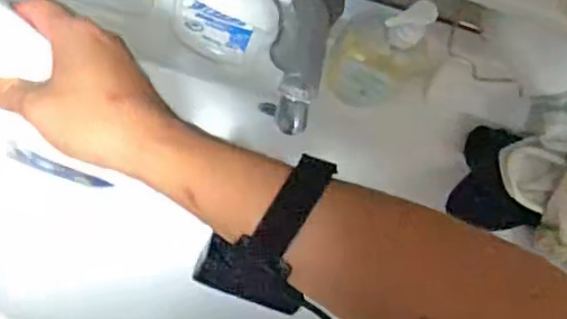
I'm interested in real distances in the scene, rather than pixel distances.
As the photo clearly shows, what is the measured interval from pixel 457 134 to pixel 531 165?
99 millimetres

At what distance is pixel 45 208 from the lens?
73.4cm

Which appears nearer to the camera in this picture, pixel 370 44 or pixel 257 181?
pixel 257 181

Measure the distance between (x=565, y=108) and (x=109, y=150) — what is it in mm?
489

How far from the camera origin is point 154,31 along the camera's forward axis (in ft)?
2.513

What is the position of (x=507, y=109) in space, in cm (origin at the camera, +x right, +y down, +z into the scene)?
(24.2, -5.5, 76.1)

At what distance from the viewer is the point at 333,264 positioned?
0.397 m

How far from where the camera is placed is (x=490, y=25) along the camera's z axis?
622mm

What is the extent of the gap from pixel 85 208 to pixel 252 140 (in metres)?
0.207

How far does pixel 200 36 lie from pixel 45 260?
0.948 feet

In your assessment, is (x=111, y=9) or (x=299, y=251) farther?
(x=111, y=9)

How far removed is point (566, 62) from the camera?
0.619m

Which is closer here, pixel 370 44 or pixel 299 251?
pixel 299 251

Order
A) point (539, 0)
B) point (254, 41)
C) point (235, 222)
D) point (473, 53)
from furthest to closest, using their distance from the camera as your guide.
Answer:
point (254, 41)
point (473, 53)
point (539, 0)
point (235, 222)

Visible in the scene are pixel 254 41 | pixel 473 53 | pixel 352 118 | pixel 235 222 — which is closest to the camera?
pixel 235 222

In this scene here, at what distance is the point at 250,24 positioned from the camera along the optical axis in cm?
67.0

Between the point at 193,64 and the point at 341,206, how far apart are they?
0.417m

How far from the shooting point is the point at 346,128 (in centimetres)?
91.1

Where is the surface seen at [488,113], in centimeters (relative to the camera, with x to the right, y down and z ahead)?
(22.4, -5.0, 77.0)

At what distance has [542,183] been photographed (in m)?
0.715

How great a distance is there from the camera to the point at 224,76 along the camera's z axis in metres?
0.768

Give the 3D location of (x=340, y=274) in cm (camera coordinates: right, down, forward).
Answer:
(3.2, 6.6, 39.6)

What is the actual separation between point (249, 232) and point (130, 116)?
96mm
